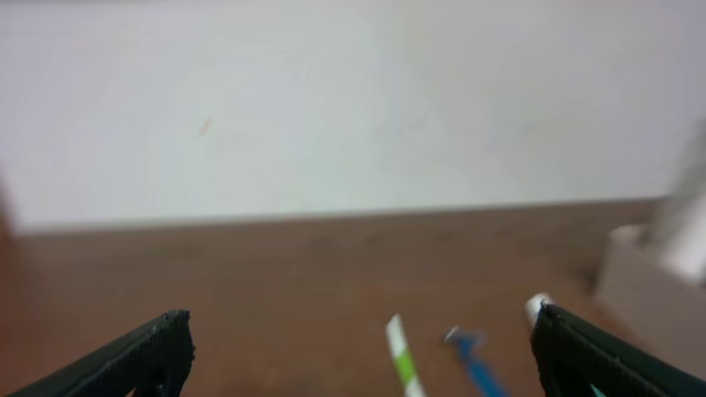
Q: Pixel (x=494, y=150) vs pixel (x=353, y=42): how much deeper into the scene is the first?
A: Roughly 8.2 cm farther from the camera.
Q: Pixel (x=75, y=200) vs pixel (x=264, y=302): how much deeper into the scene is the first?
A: Roughly 19.7 cm farther from the camera.
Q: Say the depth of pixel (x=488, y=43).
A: About 54.6 cm.
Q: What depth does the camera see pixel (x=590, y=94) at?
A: That's 58.8 cm.
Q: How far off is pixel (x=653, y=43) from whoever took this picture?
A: Close to 56.5 cm.
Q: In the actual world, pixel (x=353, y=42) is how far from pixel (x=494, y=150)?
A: About 29.7 cm apart.
